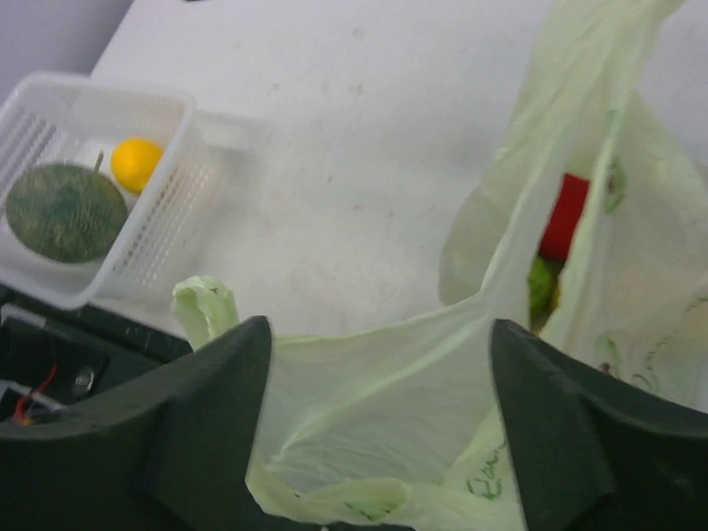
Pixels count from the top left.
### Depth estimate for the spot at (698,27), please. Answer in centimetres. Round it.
45 cm.

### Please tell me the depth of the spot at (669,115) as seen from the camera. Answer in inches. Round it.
17 in.

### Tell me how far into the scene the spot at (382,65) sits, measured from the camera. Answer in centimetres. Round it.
59 cm.

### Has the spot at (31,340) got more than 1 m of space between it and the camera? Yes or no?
No.

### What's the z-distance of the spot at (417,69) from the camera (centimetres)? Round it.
57 cm.

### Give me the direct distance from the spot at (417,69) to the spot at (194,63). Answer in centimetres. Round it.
37 cm.

